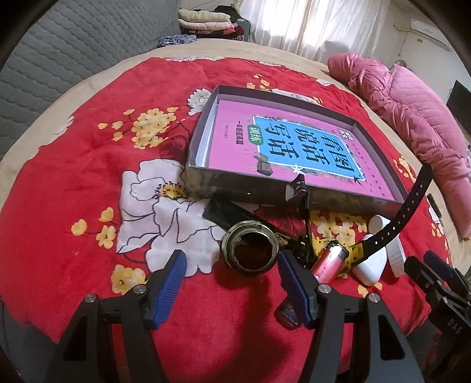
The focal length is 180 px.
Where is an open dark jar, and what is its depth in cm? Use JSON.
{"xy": [250, 249], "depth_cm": 14.0}
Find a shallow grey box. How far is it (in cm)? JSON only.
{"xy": [250, 185], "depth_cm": 15.2}
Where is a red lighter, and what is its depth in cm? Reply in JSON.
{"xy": [328, 262], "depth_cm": 12.7}
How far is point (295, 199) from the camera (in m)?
0.113
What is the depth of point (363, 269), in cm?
13.4
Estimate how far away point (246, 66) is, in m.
0.449
